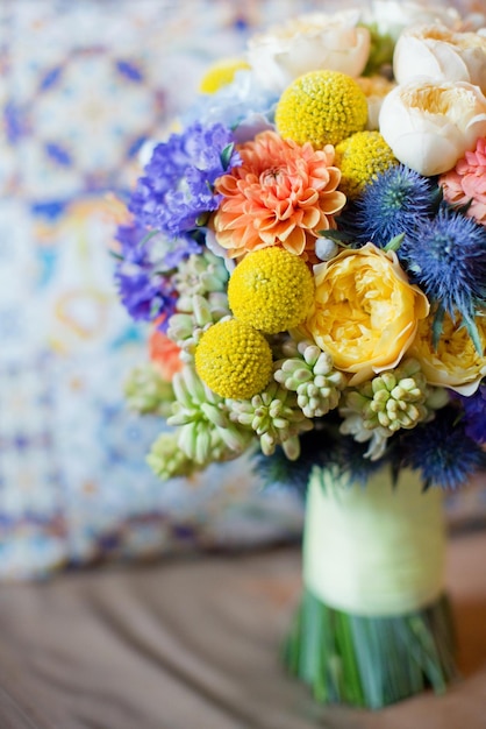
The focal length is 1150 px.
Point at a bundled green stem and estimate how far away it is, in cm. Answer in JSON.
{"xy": [370, 653], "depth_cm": 70.4}
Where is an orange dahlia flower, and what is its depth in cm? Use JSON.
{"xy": [278, 197], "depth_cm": 57.1}
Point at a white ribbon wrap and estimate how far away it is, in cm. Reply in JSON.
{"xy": [373, 544], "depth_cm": 70.1}
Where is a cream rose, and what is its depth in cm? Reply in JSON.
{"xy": [365, 311], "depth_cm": 57.5}
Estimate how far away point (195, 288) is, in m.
0.60
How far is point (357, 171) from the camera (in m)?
0.58
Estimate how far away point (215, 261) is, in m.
0.61
